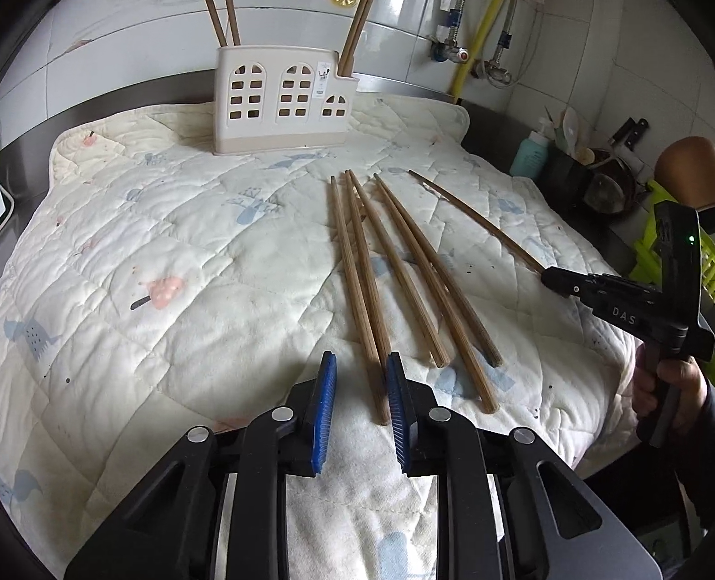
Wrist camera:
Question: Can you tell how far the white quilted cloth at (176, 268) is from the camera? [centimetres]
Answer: 15.3 centimetres

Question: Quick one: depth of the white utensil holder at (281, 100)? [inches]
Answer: 10.9 inches

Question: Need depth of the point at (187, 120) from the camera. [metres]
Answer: 0.291 metres

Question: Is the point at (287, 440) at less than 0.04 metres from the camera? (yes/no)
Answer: no

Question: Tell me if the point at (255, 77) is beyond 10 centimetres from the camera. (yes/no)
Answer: yes

